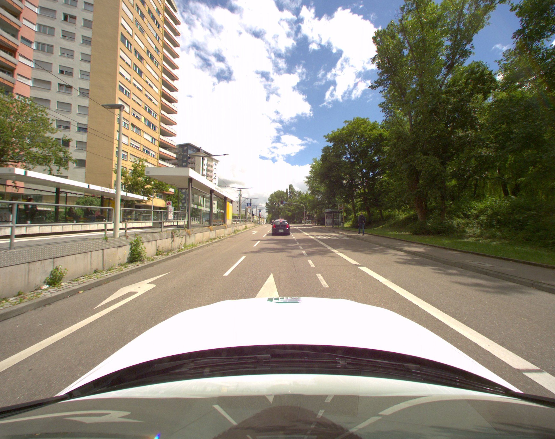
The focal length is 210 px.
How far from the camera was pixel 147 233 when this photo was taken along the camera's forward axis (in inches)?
332

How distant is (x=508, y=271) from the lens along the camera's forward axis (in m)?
5.41

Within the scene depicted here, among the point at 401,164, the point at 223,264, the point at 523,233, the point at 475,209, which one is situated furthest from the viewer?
the point at 475,209

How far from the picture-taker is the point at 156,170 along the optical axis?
1061 cm

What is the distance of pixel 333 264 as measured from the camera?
6.89 metres

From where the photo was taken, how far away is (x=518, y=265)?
239 inches

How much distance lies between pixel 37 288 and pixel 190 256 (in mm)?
4513

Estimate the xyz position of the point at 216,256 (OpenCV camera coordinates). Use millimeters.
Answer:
(-2639, 1548, 8459)

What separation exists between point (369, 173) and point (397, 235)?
16185 millimetres

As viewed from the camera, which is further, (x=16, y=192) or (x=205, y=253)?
(x=16, y=192)

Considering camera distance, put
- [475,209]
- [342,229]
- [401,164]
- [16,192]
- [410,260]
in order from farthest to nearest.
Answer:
[16,192], [342,229], [475,209], [401,164], [410,260]

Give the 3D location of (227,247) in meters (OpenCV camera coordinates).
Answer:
(-2.90, 1.56, 11.16)

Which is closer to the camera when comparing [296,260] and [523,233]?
[296,260]

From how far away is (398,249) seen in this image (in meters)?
9.86

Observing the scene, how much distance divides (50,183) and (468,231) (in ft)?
89.3

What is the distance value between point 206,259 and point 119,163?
4113mm

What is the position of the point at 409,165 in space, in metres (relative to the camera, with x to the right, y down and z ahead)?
(8.61, -3.54, 14.01)

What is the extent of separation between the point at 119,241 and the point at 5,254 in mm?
2555

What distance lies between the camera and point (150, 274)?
575cm

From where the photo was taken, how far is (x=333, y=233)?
794 inches

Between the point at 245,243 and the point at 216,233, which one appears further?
the point at 216,233

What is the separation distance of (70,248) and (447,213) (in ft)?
72.7

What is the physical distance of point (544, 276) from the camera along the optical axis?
4.98m
